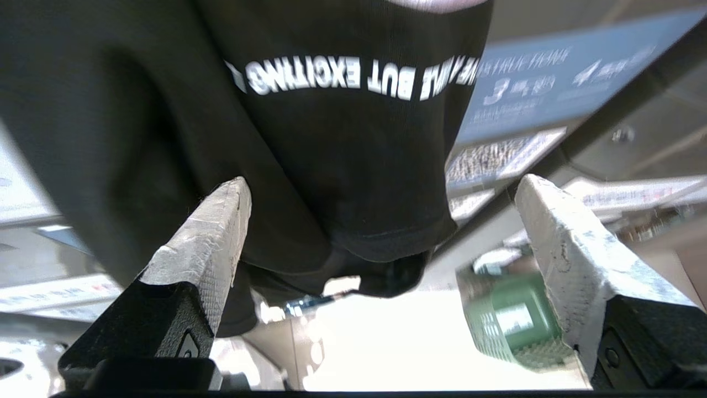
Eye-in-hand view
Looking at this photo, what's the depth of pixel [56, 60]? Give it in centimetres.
11.0
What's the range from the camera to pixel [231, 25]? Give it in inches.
4.6
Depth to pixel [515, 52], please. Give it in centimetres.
17.3
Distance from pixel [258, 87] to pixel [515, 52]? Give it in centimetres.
12.5
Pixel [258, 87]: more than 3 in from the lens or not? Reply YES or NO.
YES
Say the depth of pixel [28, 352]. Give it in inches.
25.5
